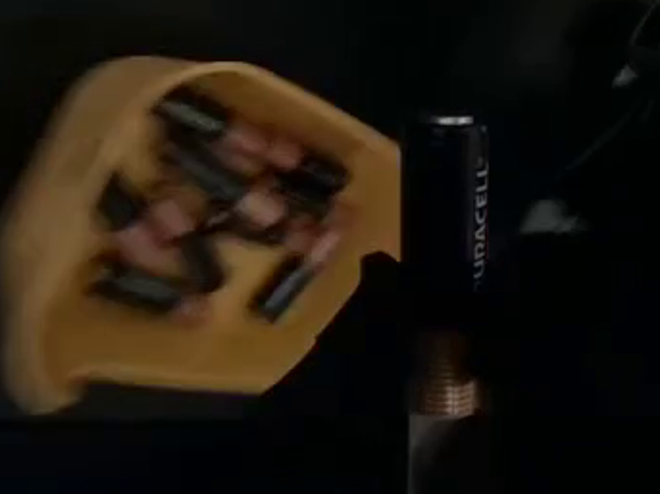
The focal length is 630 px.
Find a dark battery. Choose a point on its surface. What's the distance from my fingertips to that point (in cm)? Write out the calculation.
Where the fingertips would meet: at (427, 291), depth ≈ 11.0 cm
Dark battery: at (445, 189), depth ≈ 8.9 cm
Ahead = object depth - fingertip depth = 8.9 - 11.0 = -2.1 cm
Right of the fingertips ≈ 0.1 cm
Down from the fingertips ≈ -1.8 cm
Total distance = √(ahead² + right² + down²) = √((-2.1)² + 0.1² + (-1.8)²) = 2.8 cm
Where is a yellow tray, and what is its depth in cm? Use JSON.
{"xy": [81, 339], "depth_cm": 19.5}
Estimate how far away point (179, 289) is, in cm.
23.2
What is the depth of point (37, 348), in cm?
16.3
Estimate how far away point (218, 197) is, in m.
0.224
